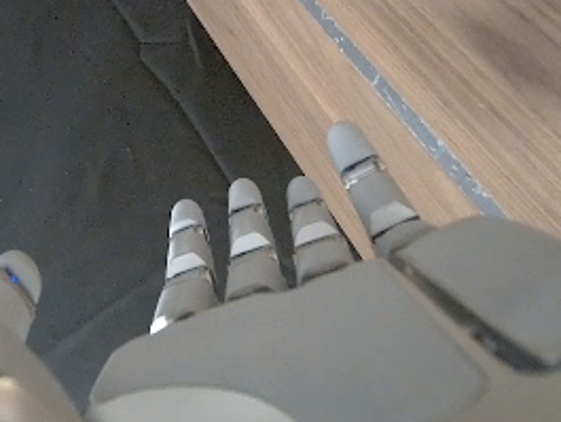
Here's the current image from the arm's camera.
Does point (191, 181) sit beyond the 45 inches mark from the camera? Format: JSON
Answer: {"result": false}
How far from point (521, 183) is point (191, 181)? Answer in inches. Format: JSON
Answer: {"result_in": 17.1}
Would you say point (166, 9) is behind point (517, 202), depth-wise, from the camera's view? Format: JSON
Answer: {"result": true}
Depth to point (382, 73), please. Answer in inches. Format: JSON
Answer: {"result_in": 12.8}
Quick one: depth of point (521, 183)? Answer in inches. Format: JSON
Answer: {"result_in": 10.5}
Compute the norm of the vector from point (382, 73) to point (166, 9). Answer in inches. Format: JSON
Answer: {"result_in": 21.1}
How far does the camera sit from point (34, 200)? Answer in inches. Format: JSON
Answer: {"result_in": 24.7}
